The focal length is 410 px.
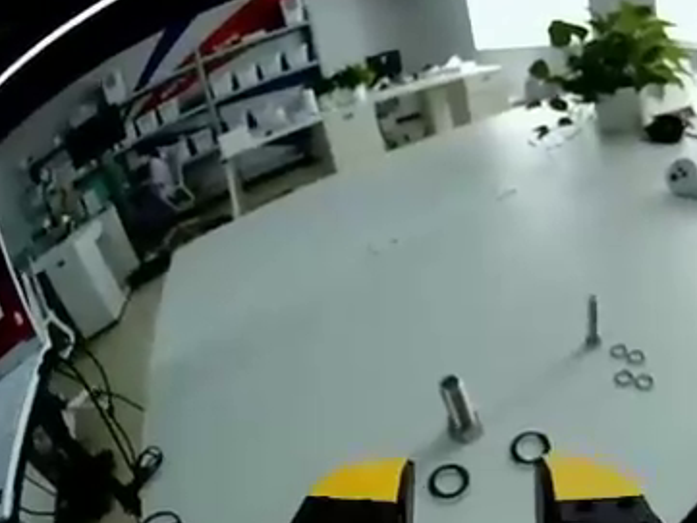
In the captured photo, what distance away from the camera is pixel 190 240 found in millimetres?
4090

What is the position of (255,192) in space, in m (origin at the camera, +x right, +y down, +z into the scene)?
(-1.171, -0.839, 4.924)

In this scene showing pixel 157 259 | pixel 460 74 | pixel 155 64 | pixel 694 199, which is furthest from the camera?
pixel 155 64

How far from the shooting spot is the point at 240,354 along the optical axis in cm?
56.7

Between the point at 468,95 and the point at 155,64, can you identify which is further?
the point at 155,64

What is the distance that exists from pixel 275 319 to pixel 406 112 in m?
4.725

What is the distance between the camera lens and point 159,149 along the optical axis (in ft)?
16.375

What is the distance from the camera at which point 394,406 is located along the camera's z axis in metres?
0.383

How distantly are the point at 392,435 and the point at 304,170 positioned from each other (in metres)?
4.876

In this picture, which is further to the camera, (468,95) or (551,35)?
(468,95)

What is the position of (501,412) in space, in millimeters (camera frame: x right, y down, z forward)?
(131, 136, 328)

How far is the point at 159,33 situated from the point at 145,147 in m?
1.578

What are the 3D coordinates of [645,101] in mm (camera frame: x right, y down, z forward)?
(720, -432, 778)

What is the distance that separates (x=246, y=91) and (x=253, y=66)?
13.54 inches

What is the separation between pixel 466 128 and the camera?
4.138 ft

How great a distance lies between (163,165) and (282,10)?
254.7 cm

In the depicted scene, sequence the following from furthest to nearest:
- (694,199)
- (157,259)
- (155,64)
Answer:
(155,64)
(157,259)
(694,199)

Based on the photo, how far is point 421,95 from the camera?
376.7 centimetres

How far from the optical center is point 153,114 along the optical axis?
484.3cm

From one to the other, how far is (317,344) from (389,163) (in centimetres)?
74.1

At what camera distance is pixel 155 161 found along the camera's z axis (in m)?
4.205

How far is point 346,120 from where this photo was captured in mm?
2972

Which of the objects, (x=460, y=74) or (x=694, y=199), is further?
(x=460, y=74)
